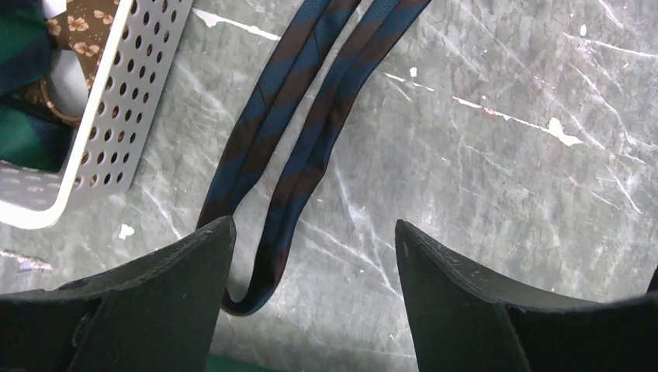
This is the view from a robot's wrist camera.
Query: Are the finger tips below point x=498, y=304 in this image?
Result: no
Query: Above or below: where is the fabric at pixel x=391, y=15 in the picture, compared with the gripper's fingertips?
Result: above
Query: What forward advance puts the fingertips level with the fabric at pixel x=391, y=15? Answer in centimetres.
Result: around 18.7 cm
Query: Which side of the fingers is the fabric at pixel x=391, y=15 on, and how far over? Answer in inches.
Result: right 2.1 in
